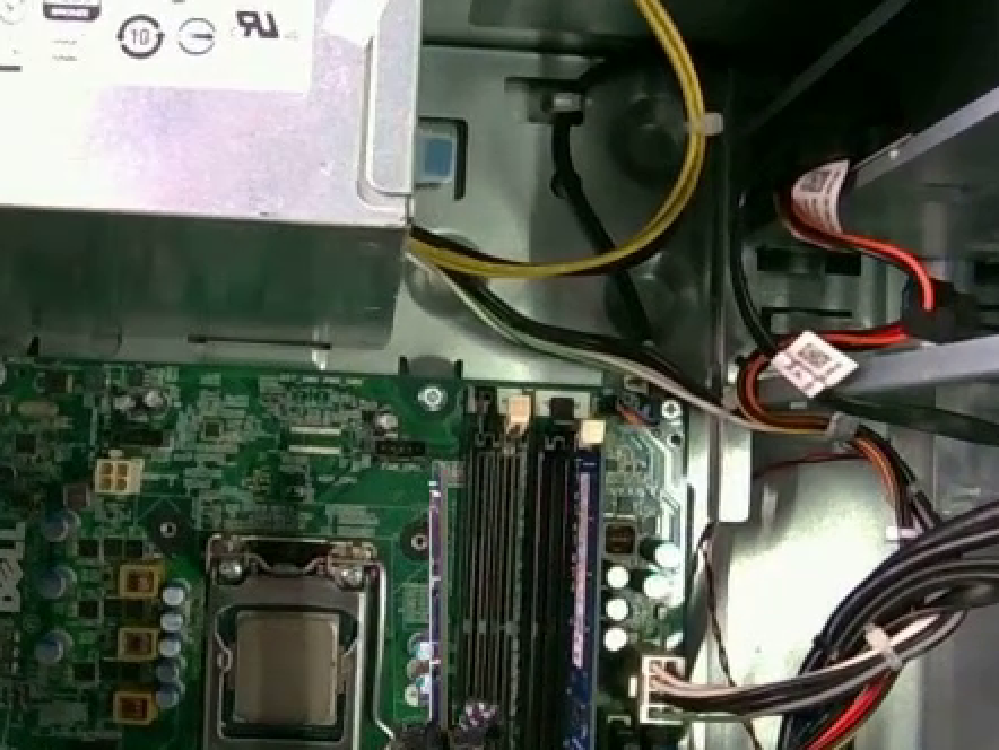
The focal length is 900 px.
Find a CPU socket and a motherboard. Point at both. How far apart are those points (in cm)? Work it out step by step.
CPU socket: at (290, 640), depth ≈ 25.9 cm
Motherboard: at (190, 583), depth ≈ 26.5 cm
Offset in the image plane ≈ 3.4 cm
Depth offset = 26.5 - 25.9 = 0.6 cm
Distance = sqrt(offset in the image plane^2 + depth offset^2) = sqrt(3.4^2 + 0.6^2) = 3.5 cm
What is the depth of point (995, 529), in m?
0.208
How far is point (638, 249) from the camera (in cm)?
22.9
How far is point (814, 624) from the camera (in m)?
0.285
